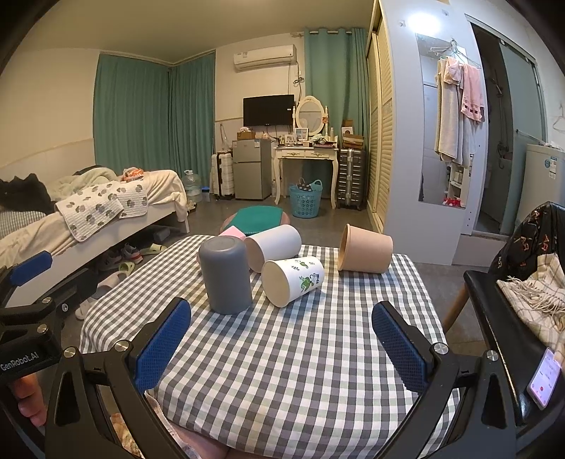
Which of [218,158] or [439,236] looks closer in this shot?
[439,236]

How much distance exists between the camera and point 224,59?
245.1 centimetres

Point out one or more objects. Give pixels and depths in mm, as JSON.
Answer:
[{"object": "TV", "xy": [268, 110], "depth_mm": 2593}, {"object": "grey cup", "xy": [226, 279], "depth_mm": 278}]

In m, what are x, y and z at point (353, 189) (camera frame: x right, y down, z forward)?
(0.811, -0.547, 2.349)

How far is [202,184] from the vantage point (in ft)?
10.91

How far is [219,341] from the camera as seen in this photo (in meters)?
0.25

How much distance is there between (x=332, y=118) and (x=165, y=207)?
220.0 centimetres

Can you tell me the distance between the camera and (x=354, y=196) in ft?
7.80

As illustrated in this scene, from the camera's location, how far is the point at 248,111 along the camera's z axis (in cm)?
266.5

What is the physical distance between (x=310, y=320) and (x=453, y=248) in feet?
4.97

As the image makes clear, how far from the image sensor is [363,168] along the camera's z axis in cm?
223.9

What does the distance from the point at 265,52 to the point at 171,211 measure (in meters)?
2.47

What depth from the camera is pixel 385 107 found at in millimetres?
1456

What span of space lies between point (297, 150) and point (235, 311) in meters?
2.35

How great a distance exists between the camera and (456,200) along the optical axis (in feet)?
3.63

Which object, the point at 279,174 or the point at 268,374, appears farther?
the point at 279,174

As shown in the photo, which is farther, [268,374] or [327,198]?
[327,198]

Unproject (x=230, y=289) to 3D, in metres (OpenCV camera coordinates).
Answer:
(-0.071, 0.071, 0.286)
